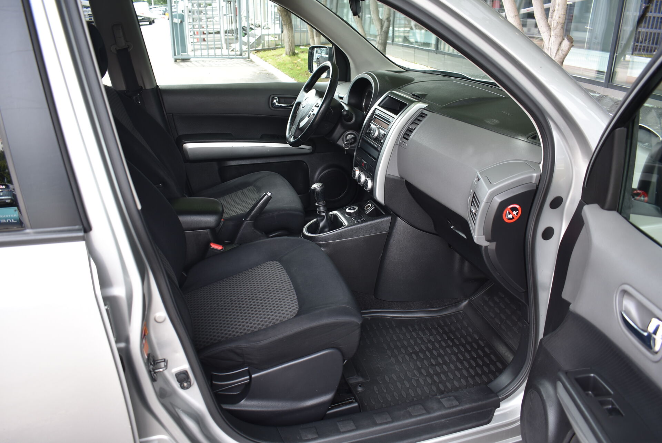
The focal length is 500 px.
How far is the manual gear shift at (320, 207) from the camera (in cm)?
178.3
